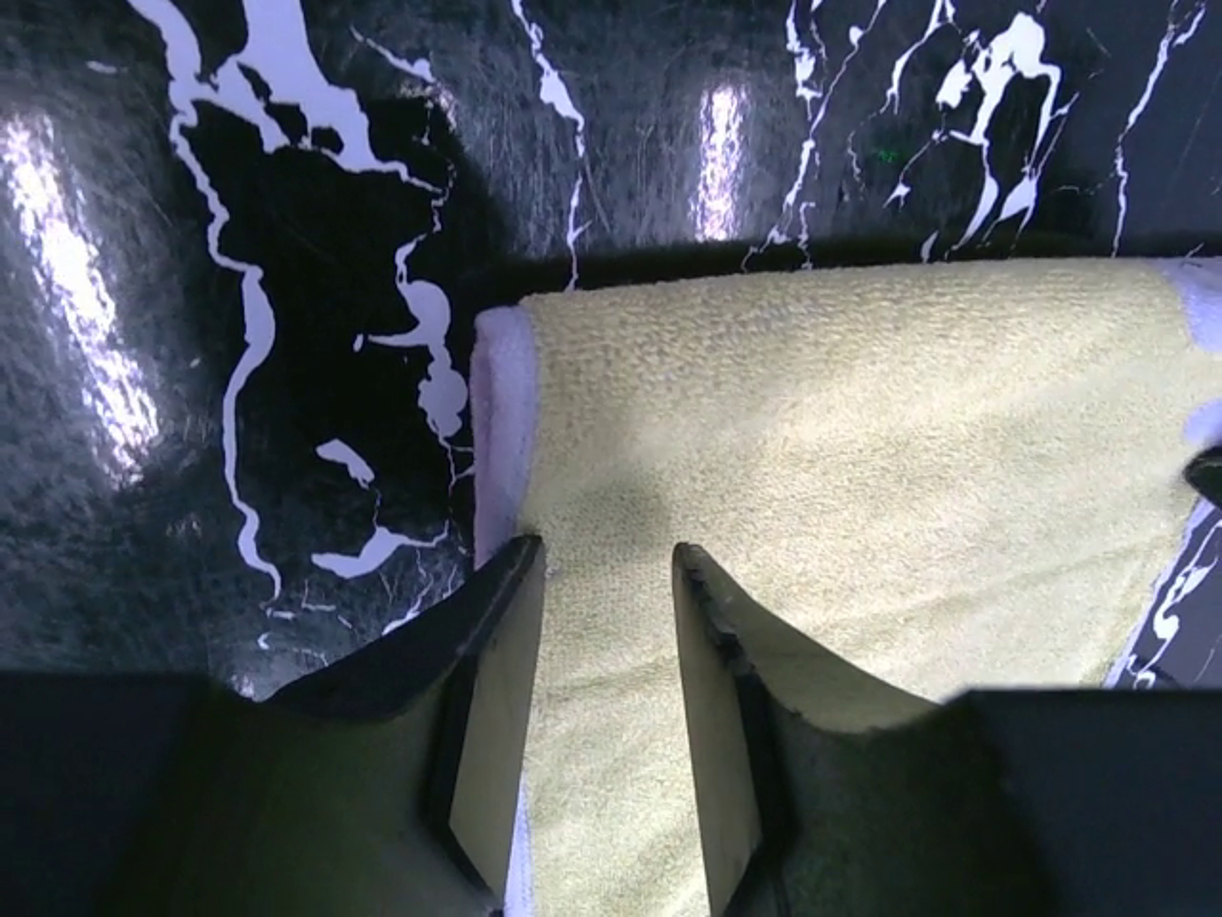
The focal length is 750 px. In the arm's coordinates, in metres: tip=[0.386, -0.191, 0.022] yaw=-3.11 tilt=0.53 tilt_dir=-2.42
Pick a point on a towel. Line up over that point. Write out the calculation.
Towel: at (930, 459)
Going straight down, the gripper lands at: (599, 555)
Error right in the picture ≈ 0.083 m
Error up in the picture ≈ 0.005 m
Picture right, in the arm's axes = (cos(yaw), sin(yaw)) = (cos(-3.11), sin(-3.11)) = (-1.000, -0.032)
Picture up, in the arm's axes = (-sin(yaw), cos(yaw)) = (0.032, -1.000)
Move = error right × picture right + error up × picture up = 0.083 × (-1.000, -0.032) + 0.005 × (0.032, -1.000) = (-0.083, -0.008) m
New position = tip + move = (0.386, -0.191) + (-0.083, -0.008) = (0.303, -0.199) m
Distance to move = √((-0.083)² + (-0.008)²) = 0.083 m
Lined up before moving (within 0.02 m)? 0.083 ≥ 0.02, so no
